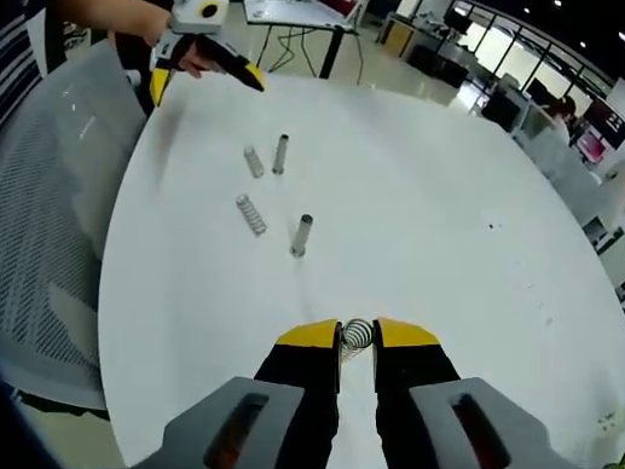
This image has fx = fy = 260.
1. Is the camera more than 40 centimetres away from the point at <418, 113>? True or false?
True.
2. Can you tell how far the point at <392, 73> is from the camera? Give it in cm. Roughly is fine. Just the number.
313
3. Which is closer: the point at <433, 52>, the point at <364, 213>?
point at <364, 213>
4. What's the range from the camera to the point at <304, 128>? Give it in cm. Roughly is fine. Just the number.
42
5. Figure out whether the point at <530, 53> or the point at <192, 51> is nearer the camera.
point at <192, 51>
6. Tell me the distance between the point at <392, 73> and the point at <192, 51>. Give it in cm. Roughly is fine. Just the number.
382
7. Distance of the point at <364, 213> relative to the point at <304, 128>? Give it in cm. Roughly is fine. Just the number.
20
